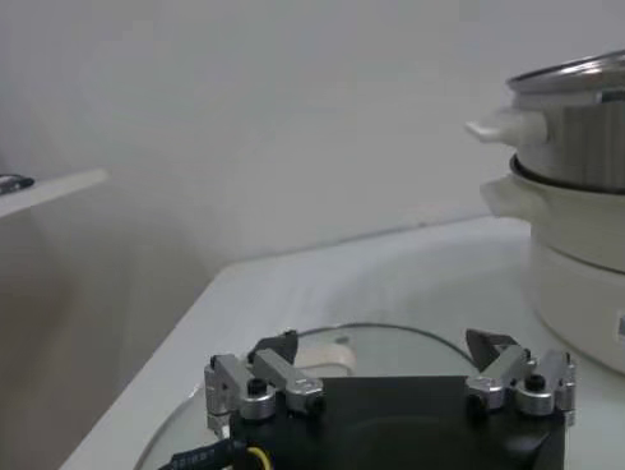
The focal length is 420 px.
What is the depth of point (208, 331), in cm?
52.5
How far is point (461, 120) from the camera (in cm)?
65.2
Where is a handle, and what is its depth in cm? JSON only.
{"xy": [514, 201], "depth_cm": 33.8}
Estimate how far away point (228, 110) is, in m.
0.66
